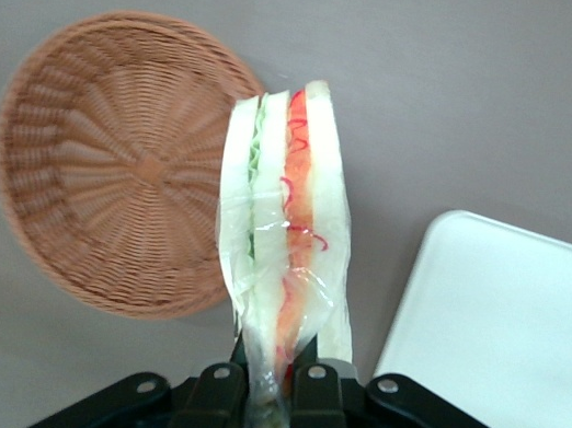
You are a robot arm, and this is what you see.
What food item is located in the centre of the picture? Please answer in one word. Sandwich
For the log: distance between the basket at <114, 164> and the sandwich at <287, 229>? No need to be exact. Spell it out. Thirty-seven centimetres
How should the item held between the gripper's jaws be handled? It should be held gently, as it is soft and could easily be crushed.
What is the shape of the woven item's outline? Round
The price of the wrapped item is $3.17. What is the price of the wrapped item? The price of the wrapped item is $3.17.
